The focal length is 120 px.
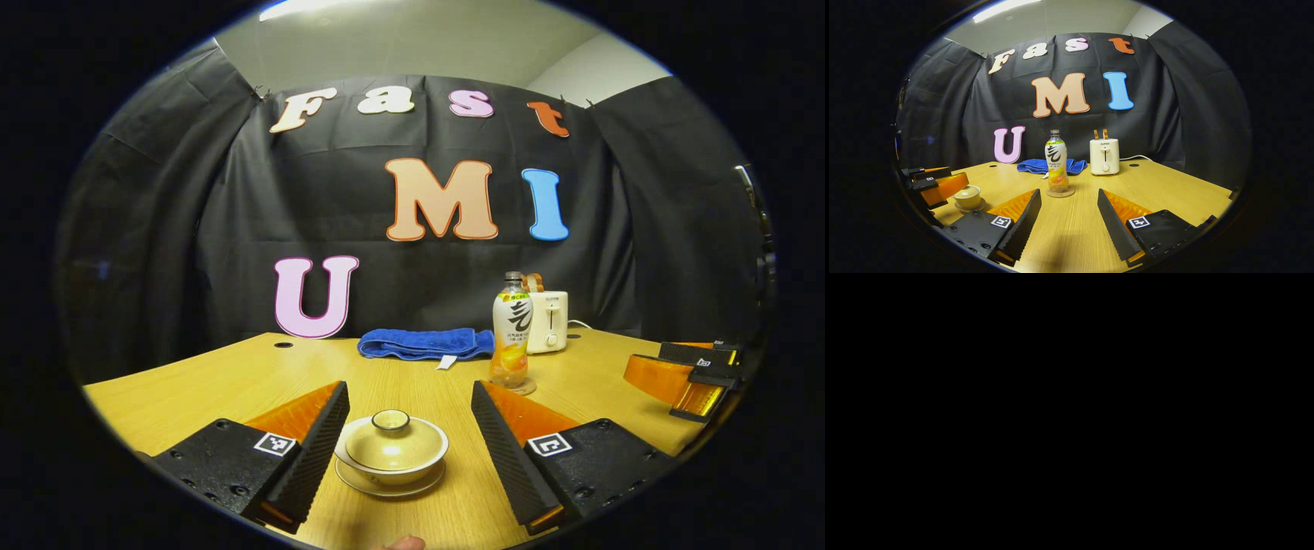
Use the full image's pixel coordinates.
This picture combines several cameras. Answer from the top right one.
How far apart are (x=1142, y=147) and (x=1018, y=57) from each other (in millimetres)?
1319

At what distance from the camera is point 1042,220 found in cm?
20.2

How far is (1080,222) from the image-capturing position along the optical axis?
0.636ft

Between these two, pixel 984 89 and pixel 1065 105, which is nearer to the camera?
pixel 1065 105

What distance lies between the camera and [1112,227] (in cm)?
7.6

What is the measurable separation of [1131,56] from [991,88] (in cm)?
126.8

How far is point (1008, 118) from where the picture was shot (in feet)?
2.766

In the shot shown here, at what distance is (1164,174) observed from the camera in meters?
0.387

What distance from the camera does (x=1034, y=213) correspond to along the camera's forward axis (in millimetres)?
104

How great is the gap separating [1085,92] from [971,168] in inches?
37.13

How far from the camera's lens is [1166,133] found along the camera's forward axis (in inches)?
26.97

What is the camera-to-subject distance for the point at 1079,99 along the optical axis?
0.737m

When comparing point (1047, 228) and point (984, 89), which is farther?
point (984, 89)

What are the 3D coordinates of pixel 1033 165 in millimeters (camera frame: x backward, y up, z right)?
(-600, -158, -205)

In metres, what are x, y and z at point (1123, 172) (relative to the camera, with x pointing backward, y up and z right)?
(-0.503, -0.171, 0.236)

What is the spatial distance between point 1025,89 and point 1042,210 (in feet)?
2.797

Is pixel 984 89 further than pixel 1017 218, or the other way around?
pixel 984 89
